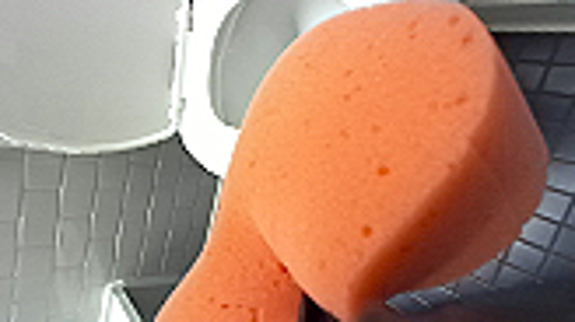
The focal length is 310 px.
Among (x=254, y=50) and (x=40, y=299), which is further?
(x=40, y=299)

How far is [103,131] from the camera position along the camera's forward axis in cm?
53.5

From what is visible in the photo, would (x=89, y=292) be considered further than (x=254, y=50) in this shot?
Yes

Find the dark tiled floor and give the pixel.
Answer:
(555, 232)

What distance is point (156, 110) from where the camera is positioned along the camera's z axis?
584 millimetres

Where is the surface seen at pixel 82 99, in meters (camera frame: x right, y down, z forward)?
(-0.351, -0.105, 0.512)

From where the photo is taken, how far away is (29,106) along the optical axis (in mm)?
471

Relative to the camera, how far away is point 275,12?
585mm

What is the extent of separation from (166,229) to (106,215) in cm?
19.2

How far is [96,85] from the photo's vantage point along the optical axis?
1.711 ft

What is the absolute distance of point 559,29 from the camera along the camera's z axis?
52.8cm

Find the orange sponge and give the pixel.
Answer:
(387, 162)

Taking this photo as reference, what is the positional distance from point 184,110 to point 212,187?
19.70 inches

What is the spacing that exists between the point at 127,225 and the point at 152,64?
55.0 centimetres

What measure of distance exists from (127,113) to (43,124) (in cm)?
12.8

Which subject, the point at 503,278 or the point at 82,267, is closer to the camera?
the point at 503,278

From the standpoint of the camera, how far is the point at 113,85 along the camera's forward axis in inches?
21.16

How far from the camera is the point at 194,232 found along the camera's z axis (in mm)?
1062

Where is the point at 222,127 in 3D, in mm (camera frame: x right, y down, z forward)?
(-108, -56, 508)
